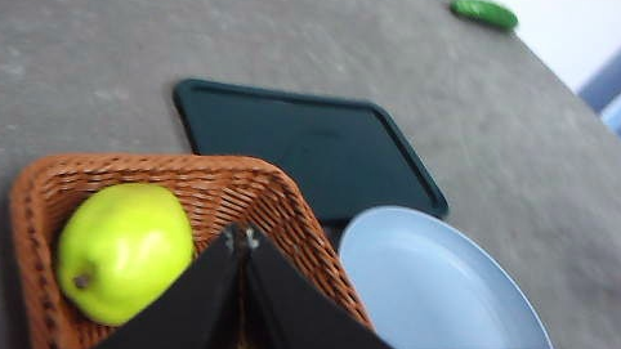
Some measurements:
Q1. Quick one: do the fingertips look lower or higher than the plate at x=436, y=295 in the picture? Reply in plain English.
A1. In the picture, the fingertips appear higher than the plate at x=436, y=295.

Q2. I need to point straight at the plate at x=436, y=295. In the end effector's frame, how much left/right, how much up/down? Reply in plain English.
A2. In the end effector's frame, pointing the fingers straight at the plate at x=436, y=295 calls for a shift of 0.165 m right and 0.239 m down.

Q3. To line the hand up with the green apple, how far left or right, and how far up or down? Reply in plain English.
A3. To center the green apple on the tool axis, the gripper moves 0.060 m left and 0.091 m down.

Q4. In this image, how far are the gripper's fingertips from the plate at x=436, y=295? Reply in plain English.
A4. Measured from the fingertips, the plate at x=436, y=295 is 0.420 m away.

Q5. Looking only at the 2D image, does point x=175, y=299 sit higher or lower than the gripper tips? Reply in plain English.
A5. Point x=175, y=299 is lower in the 2D image.

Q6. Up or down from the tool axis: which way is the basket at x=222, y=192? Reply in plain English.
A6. In gripper coordinates, the vertical direction toward the basket at x=222, y=192 is down.

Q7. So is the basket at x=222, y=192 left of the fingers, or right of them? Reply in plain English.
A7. Horizontally, the basket is offset from the gripper to the left.

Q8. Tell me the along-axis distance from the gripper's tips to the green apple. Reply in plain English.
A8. Projected onto the approach axis, the distance from the fingertips to the green apple comes to 0.143 m.

